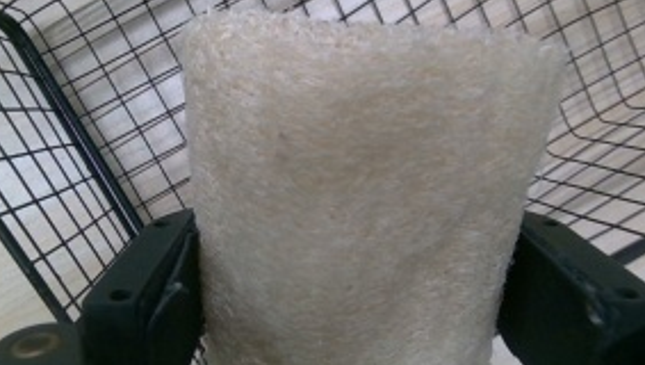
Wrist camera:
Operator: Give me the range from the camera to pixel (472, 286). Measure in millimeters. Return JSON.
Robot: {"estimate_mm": 77}
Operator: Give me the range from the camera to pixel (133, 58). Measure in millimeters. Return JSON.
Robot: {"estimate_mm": 185}
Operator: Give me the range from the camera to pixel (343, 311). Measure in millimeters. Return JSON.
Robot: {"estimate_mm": 73}
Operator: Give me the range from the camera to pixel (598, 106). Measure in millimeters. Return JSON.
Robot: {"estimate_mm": 214}
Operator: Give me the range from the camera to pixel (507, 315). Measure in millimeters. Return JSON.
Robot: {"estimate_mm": 92}
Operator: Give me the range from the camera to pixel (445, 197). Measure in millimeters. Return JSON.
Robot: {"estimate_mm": 69}
